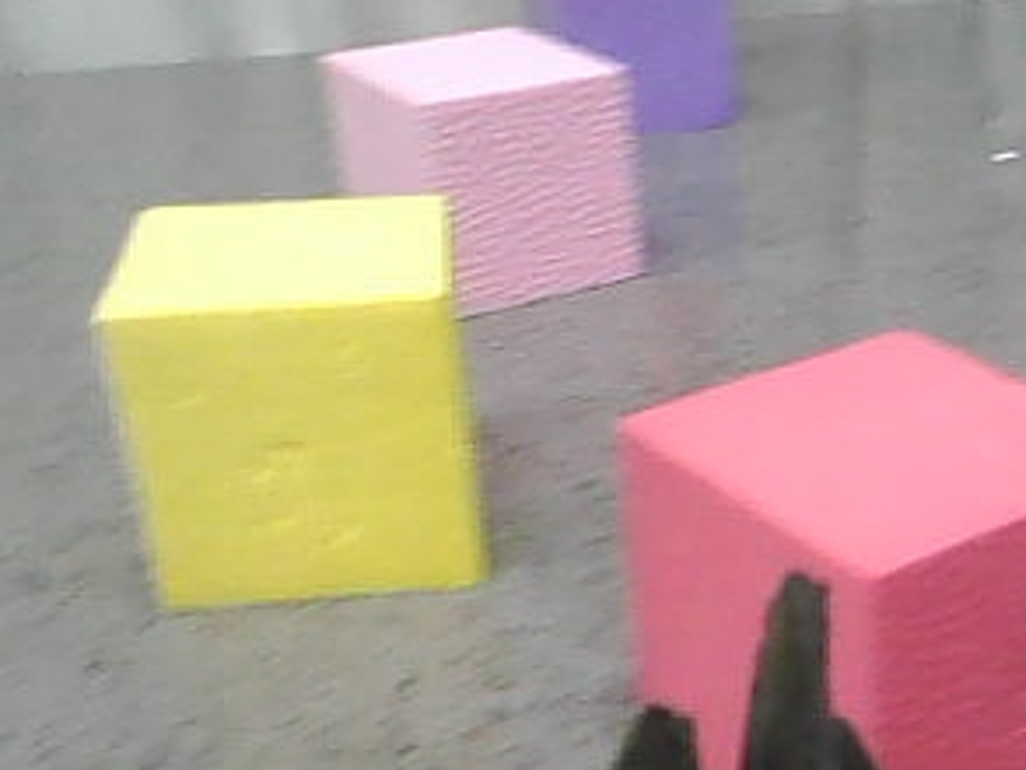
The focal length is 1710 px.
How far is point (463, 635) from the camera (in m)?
0.32
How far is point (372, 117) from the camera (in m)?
0.46
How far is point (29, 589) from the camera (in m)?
0.34
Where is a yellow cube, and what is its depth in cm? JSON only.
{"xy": [278, 334], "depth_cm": 30.6}
